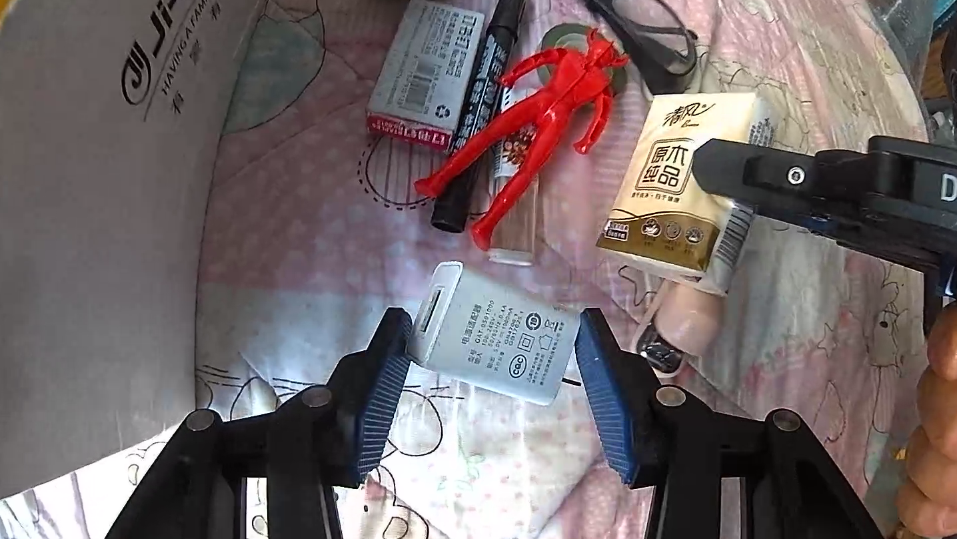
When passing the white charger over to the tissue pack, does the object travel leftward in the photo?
no
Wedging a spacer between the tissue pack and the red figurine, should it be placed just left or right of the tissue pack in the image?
left
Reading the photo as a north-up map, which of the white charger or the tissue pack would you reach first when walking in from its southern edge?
the white charger
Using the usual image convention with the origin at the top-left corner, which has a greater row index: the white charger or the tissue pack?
the white charger
